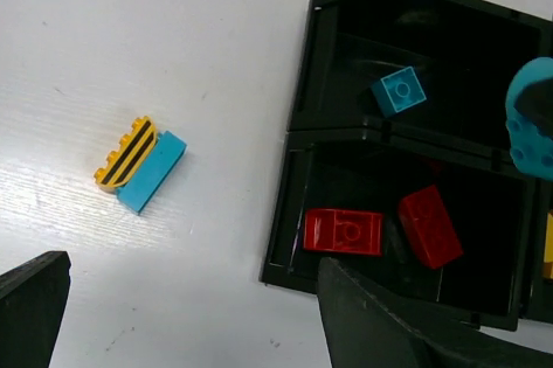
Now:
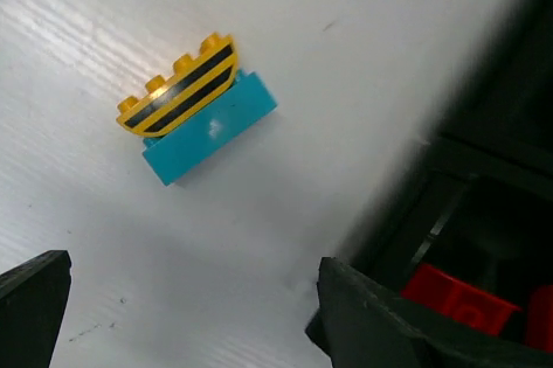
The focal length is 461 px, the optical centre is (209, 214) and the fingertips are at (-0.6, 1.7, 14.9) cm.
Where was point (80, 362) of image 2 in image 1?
[117, 365]
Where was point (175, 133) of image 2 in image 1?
[132, 179]
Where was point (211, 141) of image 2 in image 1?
[155, 177]
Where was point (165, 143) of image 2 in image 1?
[128, 187]
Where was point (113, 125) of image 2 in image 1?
[94, 186]
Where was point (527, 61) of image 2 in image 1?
[315, 76]
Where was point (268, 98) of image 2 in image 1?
[180, 142]
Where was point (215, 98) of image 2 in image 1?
[149, 152]
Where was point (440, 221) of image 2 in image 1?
[306, 179]
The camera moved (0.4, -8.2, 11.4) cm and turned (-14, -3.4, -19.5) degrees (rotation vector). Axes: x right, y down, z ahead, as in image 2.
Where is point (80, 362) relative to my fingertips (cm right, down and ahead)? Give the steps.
Same point in image 1: (117, 365)
Lens distortion: small
With the camera's turn undone = (117, 365) rotated by (14, 3.4, 19.5) degrees = (124, 216)
Shift in y = 216 - 362 = -146 px
Pixels from centre = 216 - 214 = 2 px
Depth = (focal length × move down - pixels from centre × move ahead) / shift = (461 × (-8.2) - 2 × 11.4) / (-146) = (-3780.2 - 22.8) / (-146) = -3803 / (-146) = 26.0 cm
Right of the camera = (x - centre x) × depth / focal length = (80 - 209) × 26.0 / 461 = -7.3 cm
Down from the camera = (y - centre y) × depth / focal length = (362 - 214) × 26.0 / 461 = 8.3 cm
From the fingertips = (right, down, depth) - fingertips = (-7.3, 8.3, 26.0) - (-0.6, 1.7, 14.9) = (-6.7, 6.6, 11.1) cm
If I closed now, would that point be between the fingertips? no
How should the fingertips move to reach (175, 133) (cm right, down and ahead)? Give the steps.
Same point in image 1: (132, 179)
Lens distortion: small
With the camera's turn undone = (132, 179) rotated by (14, 3.4, 19.5) degrees = (192, 43)
Shift in y = 43 - 133 = -90 px
Pixels from centre = 43 - 214 = -171 px
Depth = (focal length × move down - pixels from centre × move ahead) / shift = (461 × (-8.2) - (-171) × 11.4) / (-90) = (-3780.2 - (-1949.4)) / (-90) = -1830.8 / (-90) = 20.3 cm
Right of the camera = (x - centre x) × depth / focal length = (175 - 209) × 20.3 / 461 = -1.5 cm
Down from the camera = (y - centre y) × depth / focal length = (133 - 214) × 20.3 / 461 = -3.6 cm
From the fingertips = (right, down, depth) - fingertips = (-1.5, -3.6, 20.3) - (-0.6, 1.7, 14.9) = (-0.9, -5.3, 5.4) cm
If I closed now, would that point be between the fingertips? no
